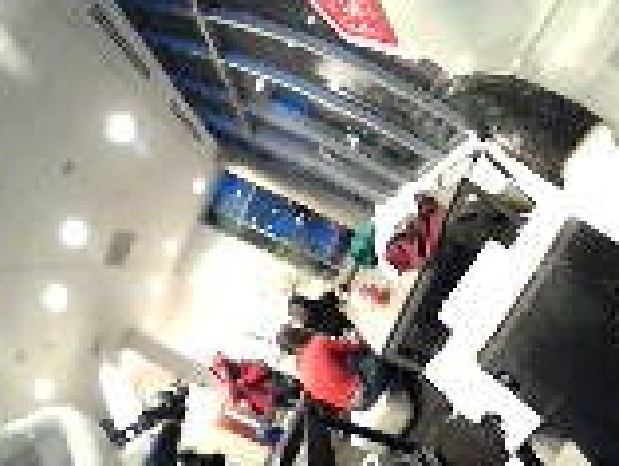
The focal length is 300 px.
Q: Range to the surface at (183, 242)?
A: Roughly 672.2 cm.
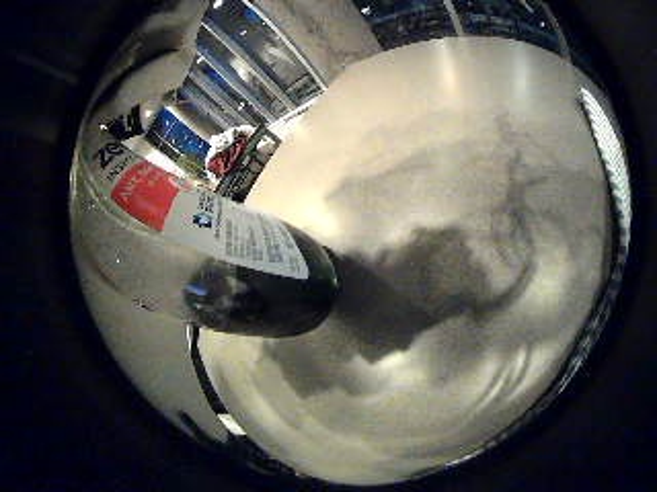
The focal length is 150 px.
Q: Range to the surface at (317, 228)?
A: Roughly 12.3 cm.
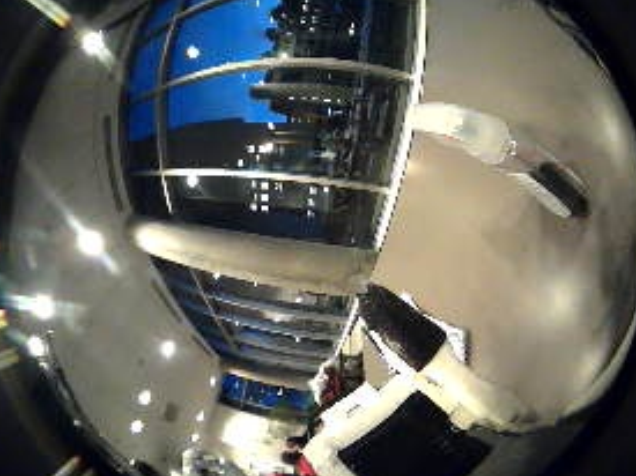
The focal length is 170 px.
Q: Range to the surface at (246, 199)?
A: Roughly 333.0 cm.
